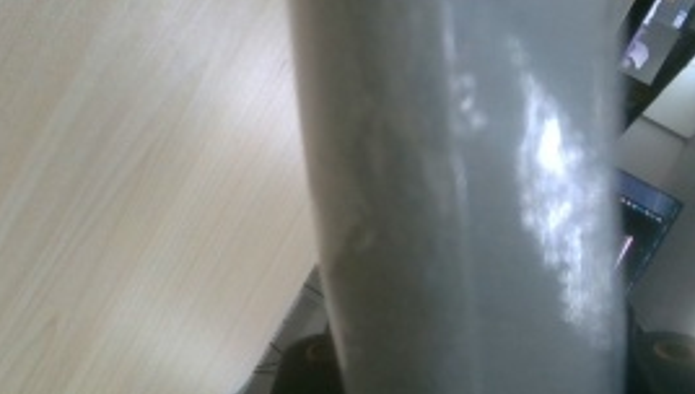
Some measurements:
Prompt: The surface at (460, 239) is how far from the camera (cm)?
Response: That's 5.7 centimeters.

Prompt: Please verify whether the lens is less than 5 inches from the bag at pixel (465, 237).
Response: yes

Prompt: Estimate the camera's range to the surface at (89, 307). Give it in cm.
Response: 32.7 centimeters or so.

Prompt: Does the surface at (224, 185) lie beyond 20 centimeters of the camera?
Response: yes

